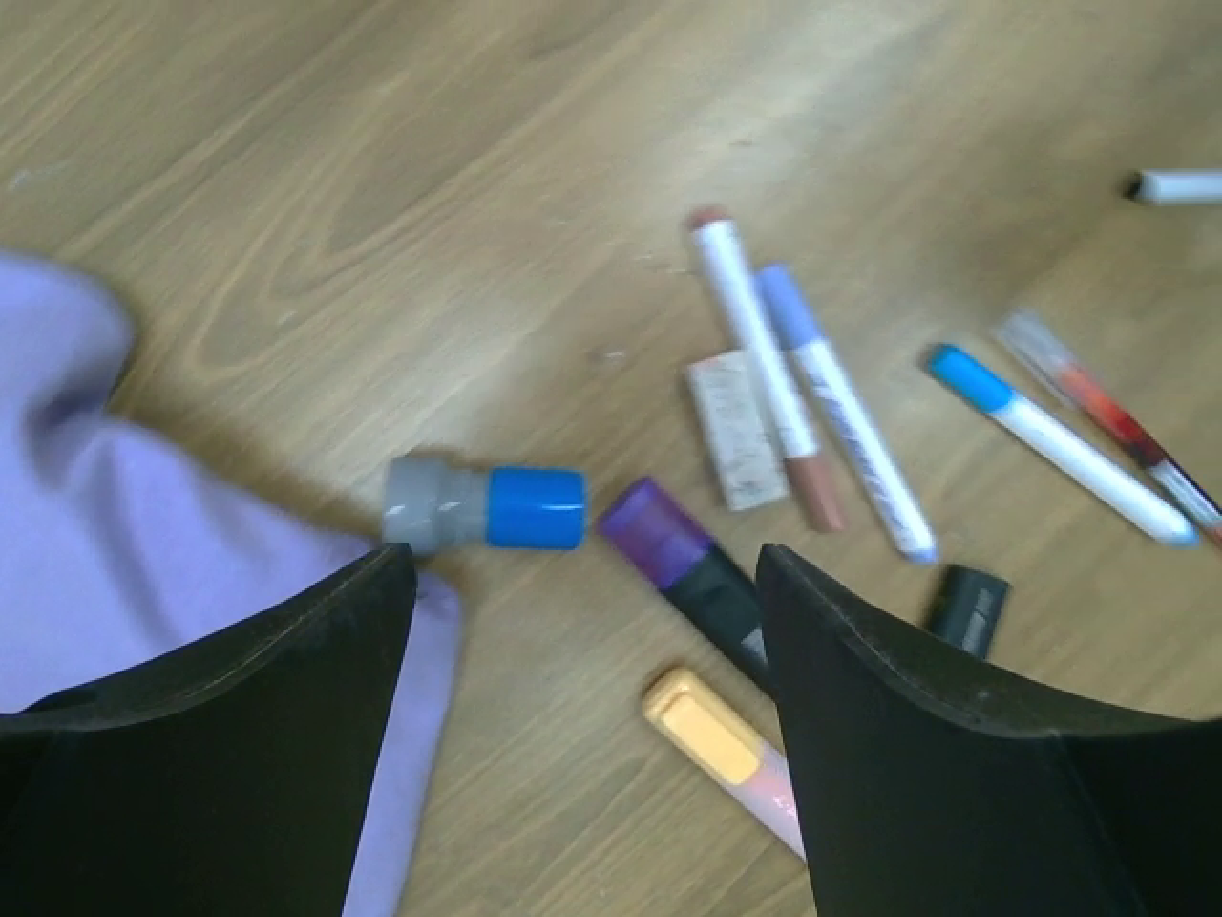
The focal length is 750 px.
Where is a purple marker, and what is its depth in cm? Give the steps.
Location: (652, 530)
Edges: (681, 612), (732, 561)
Size in the image = sqrt((732 - 681)^2 + (612 - 561)^2) = 72 px
Actual size: about 2.6 cm
Depth = focal length * actual size / size in the image = 750 * 2.6 / 72 = 27.1 cm
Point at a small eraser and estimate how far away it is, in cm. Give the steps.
Location: (745, 457)
Edges: (712, 357), (760, 504)
Size in the image = sqrt((760 - 712)^2 + (504 - 357)^2) = 155 px
Actual size: about 5.4 cm
Depth = focal length * actual size / size in the image = 750 * 5.4 / 155 = 26.1 cm
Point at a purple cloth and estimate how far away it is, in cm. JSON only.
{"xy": [134, 554], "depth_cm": 21.8}
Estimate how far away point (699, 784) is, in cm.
28.7
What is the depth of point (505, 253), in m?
0.258
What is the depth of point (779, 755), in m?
0.283
